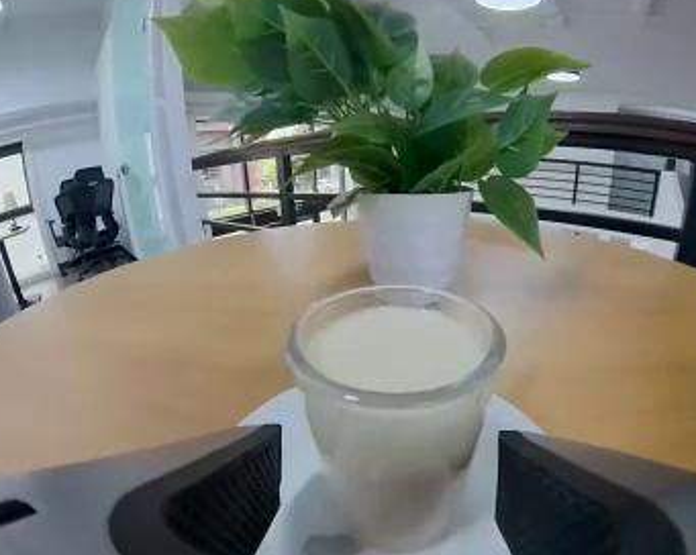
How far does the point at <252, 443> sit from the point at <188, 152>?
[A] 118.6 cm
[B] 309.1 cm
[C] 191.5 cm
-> C
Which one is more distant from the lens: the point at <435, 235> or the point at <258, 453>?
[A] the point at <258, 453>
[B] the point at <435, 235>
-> B
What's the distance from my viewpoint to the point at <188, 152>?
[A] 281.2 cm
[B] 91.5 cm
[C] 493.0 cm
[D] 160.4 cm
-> D
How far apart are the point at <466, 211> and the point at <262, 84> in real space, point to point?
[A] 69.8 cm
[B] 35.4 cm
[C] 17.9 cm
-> C
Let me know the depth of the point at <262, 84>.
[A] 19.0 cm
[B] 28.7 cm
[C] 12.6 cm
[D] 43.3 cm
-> A
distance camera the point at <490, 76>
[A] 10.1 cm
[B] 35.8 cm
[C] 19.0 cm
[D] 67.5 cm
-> C
